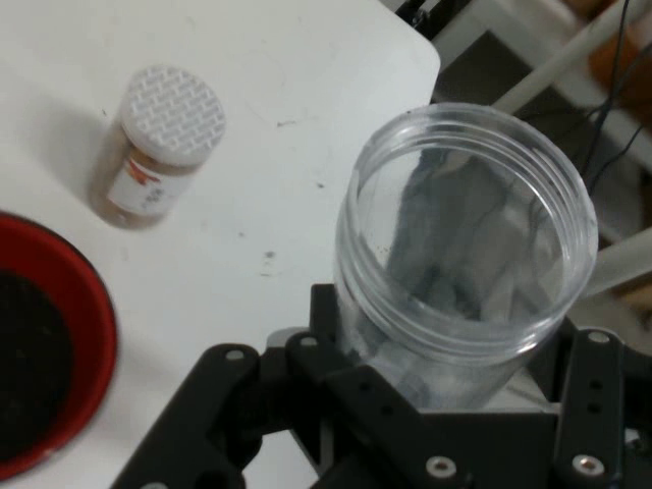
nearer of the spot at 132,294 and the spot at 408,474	the spot at 408,474
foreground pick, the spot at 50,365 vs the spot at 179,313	the spot at 50,365
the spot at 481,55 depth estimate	1.426 m
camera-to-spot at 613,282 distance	0.780 m
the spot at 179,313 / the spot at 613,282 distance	0.566 m
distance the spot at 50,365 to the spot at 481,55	1.272 m
